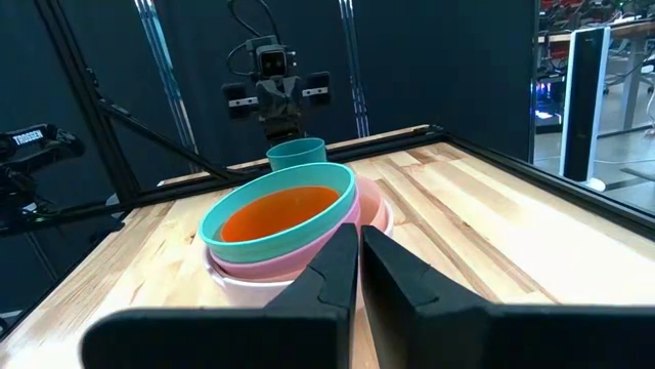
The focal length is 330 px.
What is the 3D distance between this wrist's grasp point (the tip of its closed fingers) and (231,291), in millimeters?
184

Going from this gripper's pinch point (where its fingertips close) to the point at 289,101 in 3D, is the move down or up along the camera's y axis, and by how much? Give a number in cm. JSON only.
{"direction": "up", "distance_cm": 15.1}

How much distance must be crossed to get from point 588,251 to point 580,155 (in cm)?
233.6

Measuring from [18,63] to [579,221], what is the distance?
6.419 ft

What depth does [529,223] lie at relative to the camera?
1.334 ft

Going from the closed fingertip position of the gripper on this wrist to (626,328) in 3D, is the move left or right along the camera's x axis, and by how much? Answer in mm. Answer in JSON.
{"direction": "right", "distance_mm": 21}

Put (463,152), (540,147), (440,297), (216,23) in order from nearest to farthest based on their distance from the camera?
(440,297) → (463,152) → (216,23) → (540,147)

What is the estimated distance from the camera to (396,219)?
1.581 ft

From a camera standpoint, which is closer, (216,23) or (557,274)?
(557,274)

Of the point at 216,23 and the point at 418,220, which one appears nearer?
the point at 418,220

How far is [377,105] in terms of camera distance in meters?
1.636

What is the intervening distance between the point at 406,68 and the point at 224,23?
0.855 m

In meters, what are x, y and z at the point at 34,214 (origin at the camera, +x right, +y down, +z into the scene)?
(-0.650, 0.064, 0.733)

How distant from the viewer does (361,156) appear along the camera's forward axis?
78.7cm

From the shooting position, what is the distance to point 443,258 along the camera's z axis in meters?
0.379

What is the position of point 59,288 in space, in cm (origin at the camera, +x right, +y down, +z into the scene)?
(-38.5, 14.8, 47.6)

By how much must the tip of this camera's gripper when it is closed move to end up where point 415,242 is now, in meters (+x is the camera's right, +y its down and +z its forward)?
(0.102, 0.053, 0.311)

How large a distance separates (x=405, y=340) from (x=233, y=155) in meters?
1.693

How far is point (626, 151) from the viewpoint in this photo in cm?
251.1

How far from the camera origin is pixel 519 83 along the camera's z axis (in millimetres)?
1607

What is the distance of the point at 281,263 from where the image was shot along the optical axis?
24.6cm

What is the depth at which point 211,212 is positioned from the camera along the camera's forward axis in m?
0.330

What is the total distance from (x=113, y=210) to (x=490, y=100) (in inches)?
64.54

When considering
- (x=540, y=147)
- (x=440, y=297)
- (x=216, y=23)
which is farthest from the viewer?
(x=540, y=147)

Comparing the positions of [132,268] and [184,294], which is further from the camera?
[132,268]

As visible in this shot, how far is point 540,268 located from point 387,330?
0.334m

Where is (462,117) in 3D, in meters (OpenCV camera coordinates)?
(0.681, -0.342, 1.660)
